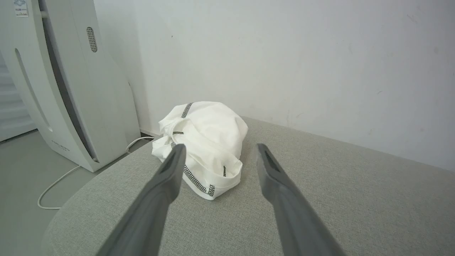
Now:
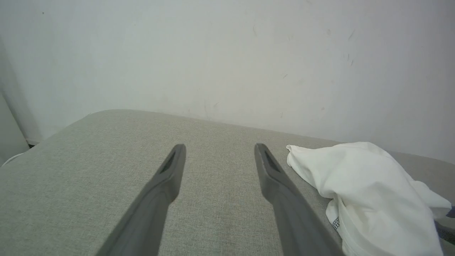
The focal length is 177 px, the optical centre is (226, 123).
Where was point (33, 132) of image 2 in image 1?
[145, 123]
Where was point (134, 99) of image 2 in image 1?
[226, 104]
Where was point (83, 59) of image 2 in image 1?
[193, 70]
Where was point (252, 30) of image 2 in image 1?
[346, 46]
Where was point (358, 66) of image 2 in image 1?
out of view
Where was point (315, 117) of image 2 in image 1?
[412, 138]
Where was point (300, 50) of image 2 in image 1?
[400, 65]
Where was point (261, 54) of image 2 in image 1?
[354, 69]
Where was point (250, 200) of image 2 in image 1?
[347, 198]
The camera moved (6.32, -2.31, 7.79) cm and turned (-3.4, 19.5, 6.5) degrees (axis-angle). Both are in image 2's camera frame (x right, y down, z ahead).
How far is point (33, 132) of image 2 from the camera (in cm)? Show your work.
In image 1: (145, 123)
Lens distortion: too large to triangulate
Depth by eye ≈ 73.9 cm
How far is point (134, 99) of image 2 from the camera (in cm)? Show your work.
In image 1: (226, 104)
Lens distortion: small
Without the rotation = (226, 104) rotated by (3.4, -19.5, -6.5) degrees = (160, 95)
Shift in x = 160 - 134 = 26 px
Pixels from centre = 160 - 226 = -66 px
Depth = (focal length × move right - pixels from centre × move ahead) / shift = (177 × 6.32 - (-66) × 7.79) / 26 = (1118.64 - (-514.14)) / 26 = 1632.78 / 26 = 62.8 cm
